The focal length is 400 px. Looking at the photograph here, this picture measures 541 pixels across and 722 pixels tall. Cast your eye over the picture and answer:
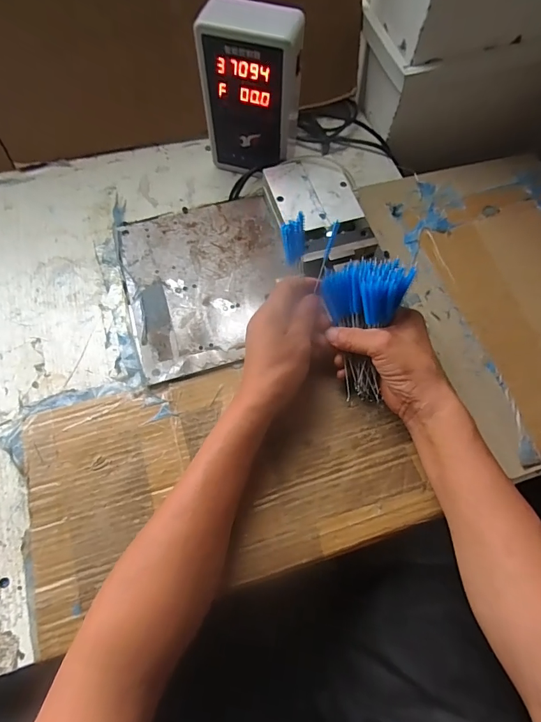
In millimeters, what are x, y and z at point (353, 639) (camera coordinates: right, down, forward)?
(92, 308, 444)

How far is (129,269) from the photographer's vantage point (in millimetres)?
495

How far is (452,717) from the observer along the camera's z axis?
37.5cm

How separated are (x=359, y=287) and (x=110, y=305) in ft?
0.982

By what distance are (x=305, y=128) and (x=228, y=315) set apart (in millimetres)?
352

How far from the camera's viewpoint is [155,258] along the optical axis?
501 mm

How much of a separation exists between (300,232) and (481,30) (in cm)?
39.8

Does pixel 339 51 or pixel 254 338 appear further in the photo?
pixel 339 51

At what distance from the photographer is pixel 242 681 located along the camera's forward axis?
43.0cm

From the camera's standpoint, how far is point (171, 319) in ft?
1.524

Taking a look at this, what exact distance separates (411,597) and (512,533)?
0.188 metres

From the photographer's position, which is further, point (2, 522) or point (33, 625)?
point (2, 522)

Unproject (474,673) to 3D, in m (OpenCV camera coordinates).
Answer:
(0.197, 0.301, 0.386)

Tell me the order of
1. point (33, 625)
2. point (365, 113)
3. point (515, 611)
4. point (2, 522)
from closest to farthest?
point (515, 611) → point (33, 625) → point (2, 522) → point (365, 113)

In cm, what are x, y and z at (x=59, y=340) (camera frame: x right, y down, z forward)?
(-24.5, -2.4, 46.5)

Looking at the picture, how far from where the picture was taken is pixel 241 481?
0.360m

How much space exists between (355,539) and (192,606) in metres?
0.158

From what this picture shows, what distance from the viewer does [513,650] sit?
0.293 meters

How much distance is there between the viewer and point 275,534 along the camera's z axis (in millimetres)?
380

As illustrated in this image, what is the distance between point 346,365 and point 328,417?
57 mm

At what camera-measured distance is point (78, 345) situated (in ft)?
1.523

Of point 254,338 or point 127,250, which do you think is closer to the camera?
point 254,338

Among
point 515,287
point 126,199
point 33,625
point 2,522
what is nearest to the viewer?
point 33,625
